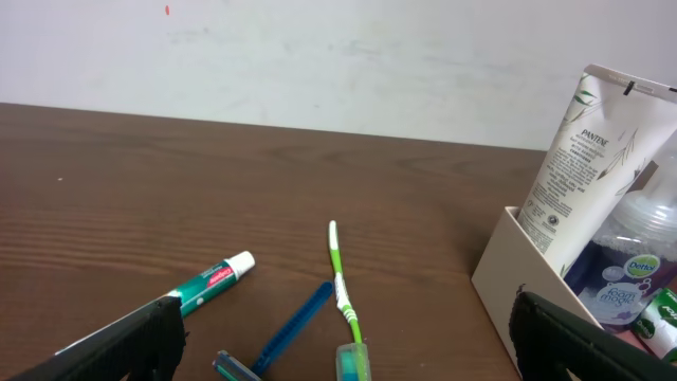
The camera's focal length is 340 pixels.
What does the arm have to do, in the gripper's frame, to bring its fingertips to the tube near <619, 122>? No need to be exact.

right 18 cm; up 2 cm; forward 14 cm

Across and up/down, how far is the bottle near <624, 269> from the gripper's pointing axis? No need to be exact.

right 22 cm; down 10 cm

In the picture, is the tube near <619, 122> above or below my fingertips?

above

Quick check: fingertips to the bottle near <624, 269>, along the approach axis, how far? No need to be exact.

14 cm

